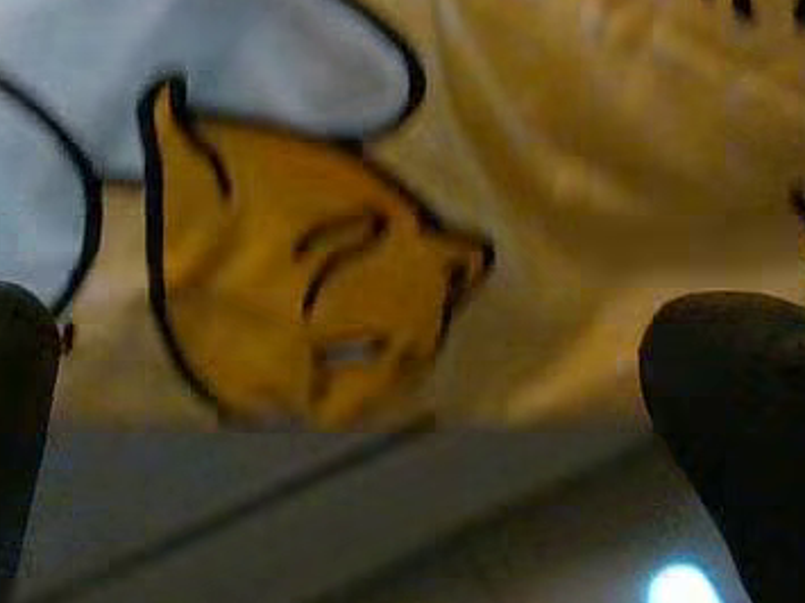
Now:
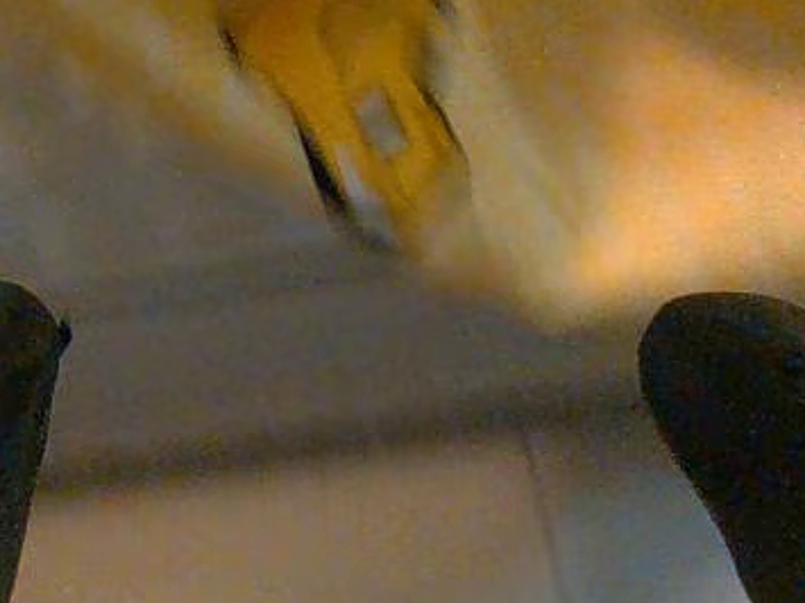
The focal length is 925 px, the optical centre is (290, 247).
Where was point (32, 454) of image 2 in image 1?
on the gripper
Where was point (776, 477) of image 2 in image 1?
on the gripper
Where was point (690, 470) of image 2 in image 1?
on the gripper
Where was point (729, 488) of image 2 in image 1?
on the gripper
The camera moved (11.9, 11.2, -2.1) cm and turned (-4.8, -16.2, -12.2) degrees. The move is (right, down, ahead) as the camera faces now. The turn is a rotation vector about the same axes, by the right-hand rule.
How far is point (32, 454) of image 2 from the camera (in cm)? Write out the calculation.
In image 1: it moves with the camera, so can't triangulate
Depth by eye ≈ 9.4 cm
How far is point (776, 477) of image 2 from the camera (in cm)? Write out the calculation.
In image 1: it moves with the camera, so can't triangulate
Depth by eye ≈ 8.1 cm
